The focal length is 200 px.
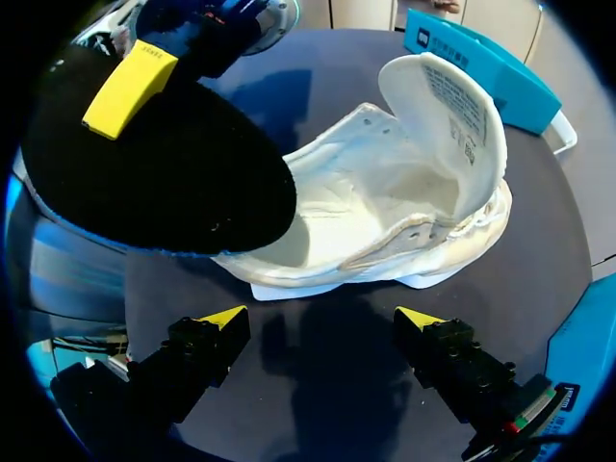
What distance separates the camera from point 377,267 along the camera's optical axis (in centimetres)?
10.3

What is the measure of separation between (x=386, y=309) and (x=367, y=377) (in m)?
0.070

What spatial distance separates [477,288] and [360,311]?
0.135 metres

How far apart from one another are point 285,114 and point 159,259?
277mm

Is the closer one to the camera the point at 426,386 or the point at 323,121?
the point at 426,386

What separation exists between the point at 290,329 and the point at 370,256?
4.93 inches

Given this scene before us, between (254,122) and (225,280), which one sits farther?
(254,122)

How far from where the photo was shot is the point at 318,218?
6.37 inches

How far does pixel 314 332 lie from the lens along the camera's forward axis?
0.565 ft

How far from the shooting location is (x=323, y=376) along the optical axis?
6.21 inches

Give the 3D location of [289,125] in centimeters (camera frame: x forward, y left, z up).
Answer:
(25.3, 4.6, 15.7)

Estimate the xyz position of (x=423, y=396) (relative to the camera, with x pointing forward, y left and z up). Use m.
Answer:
(0.139, -0.103, -0.163)

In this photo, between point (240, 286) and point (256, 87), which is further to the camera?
point (256, 87)

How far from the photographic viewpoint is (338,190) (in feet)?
0.495

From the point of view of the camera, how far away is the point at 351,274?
0.340 feet

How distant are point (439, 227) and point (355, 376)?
0.506 ft

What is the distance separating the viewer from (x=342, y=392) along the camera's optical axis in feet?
0.495

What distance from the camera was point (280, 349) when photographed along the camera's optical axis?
0.169m

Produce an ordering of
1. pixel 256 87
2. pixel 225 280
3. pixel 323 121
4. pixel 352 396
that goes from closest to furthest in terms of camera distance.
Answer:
1. pixel 352 396
2. pixel 225 280
3. pixel 323 121
4. pixel 256 87

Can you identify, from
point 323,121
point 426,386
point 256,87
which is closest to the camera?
point 426,386

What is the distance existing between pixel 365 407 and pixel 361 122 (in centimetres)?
23.9

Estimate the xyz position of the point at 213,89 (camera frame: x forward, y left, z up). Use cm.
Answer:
(33.0, 25.4, 34.4)

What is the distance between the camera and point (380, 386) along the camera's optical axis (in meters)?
0.149
